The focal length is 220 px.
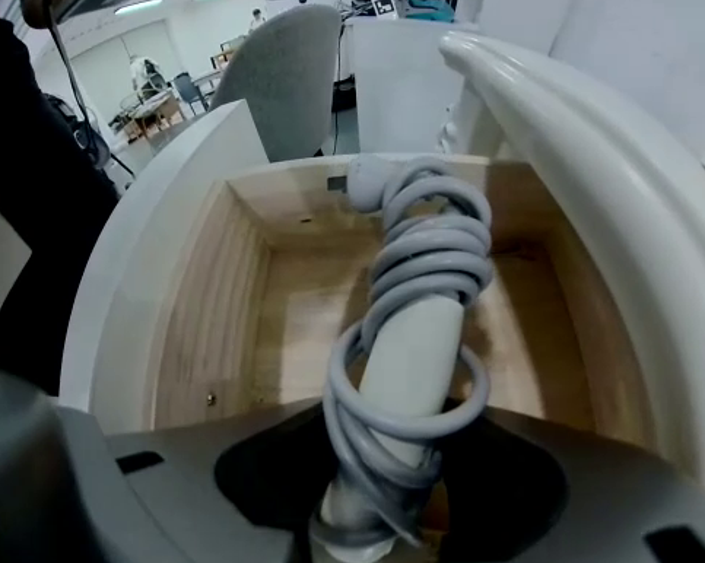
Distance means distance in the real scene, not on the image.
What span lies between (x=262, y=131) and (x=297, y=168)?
10.22 inches

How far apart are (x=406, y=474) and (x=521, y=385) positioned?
4.07 inches

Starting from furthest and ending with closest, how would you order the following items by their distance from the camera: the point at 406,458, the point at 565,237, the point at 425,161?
1. the point at 565,237
2. the point at 425,161
3. the point at 406,458

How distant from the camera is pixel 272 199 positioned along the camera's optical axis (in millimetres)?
144

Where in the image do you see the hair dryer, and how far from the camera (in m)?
[418,343], 0.078 m

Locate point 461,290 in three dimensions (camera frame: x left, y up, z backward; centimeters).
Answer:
(-4.4, -0.4, -8.1)

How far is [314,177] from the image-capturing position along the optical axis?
5.06 inches

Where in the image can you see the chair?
[291, 73]

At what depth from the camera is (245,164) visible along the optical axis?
0.164 meters

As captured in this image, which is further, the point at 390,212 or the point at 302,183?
the point at 302,183

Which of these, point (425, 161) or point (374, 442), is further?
point (425, 161)

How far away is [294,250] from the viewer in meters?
0.191

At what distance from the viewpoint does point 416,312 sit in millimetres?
81

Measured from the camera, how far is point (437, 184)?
3.31 inches

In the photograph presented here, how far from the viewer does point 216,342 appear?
4.62 inches

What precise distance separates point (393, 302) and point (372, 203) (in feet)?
0.155

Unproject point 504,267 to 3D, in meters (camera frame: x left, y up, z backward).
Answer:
(-0.121, 0.013, -0.151)

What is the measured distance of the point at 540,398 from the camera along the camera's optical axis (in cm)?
10.2

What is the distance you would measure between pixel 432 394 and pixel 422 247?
57 millimetres
